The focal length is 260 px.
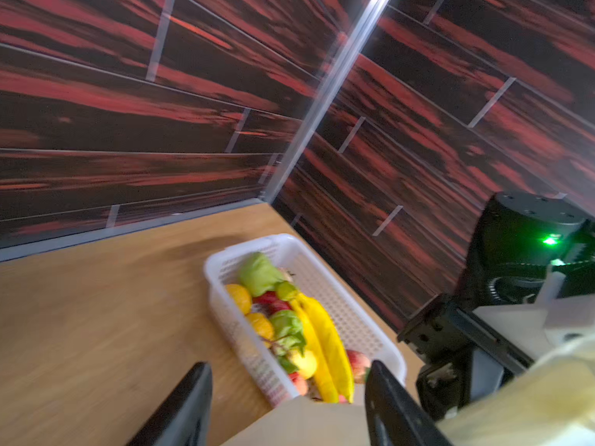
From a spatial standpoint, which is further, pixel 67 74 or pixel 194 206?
pixel 194 206

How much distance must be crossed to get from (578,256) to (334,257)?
25.66 inches

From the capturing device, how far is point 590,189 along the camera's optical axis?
554 millimetres

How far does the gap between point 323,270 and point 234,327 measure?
238 millimetres

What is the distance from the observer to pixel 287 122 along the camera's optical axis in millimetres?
731

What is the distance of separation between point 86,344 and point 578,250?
0.525m

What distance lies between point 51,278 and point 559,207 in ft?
1.953

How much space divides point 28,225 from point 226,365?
359 millimetres

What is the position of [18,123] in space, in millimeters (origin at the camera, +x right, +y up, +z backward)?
(-320, 106, -287)

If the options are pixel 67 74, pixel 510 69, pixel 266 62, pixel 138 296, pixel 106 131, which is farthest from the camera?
pixel 510 69

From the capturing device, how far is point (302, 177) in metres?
0.857

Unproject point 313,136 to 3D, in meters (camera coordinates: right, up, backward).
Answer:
(0.050, 0.250, -0.813)

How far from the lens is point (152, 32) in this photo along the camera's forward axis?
329mm

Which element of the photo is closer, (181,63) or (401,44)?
(181,63)

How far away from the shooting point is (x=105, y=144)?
0.375m

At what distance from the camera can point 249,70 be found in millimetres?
494

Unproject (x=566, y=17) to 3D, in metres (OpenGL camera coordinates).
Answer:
(0.514, 0.370, -0.531)

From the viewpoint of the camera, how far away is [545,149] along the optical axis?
1.885 feet

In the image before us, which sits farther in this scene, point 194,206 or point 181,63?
point 194,206

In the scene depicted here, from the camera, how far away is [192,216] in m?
0.640

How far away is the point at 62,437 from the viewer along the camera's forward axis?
26.0 centimetres

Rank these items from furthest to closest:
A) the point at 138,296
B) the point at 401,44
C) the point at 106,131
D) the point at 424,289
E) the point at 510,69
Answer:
1. the point at 424,289
2. the point at 401,44
3. the point at 510,69
4. the point at 138,296
5. the point at 106,131

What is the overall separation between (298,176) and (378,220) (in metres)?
0.284
